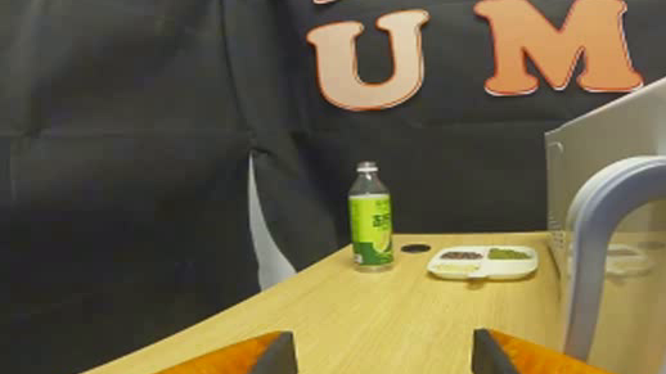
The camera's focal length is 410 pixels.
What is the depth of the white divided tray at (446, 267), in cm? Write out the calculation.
Actual span ~ 17.1 cm
Edges: (428, 262), (538, 262)
Span in pixels = 538 - 428 = 110 px
Depth = focal length * actual span / span in pixels = 410 * 17.1 / 110 = 63.7 cm
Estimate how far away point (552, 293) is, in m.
0.47
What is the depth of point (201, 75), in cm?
96.8
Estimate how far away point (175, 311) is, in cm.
81.1
